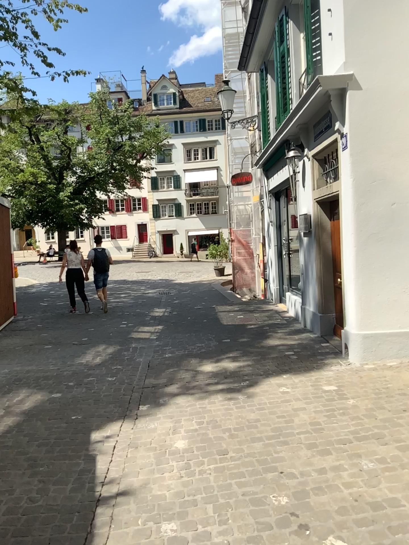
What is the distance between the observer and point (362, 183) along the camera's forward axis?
15.8 feet

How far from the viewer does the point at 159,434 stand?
342cm

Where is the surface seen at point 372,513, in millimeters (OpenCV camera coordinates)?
(831, 1203, 2230)

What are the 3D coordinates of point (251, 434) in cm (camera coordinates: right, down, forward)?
(33, 118, 324)

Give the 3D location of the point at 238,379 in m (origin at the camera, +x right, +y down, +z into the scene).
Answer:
(0.34, 1.10, 4.57)

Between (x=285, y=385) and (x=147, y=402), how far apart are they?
1303 mm

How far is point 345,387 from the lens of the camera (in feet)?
13.2

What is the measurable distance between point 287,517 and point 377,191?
356cm

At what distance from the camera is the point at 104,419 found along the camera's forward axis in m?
3.81

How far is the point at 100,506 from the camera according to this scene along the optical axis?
2.55 meters

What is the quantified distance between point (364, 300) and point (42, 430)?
3.39 m

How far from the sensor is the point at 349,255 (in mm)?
4895

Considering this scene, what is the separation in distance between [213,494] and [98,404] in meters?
1.93

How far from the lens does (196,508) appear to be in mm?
2416

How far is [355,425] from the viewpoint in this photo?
126 inches

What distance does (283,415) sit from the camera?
3.52 m
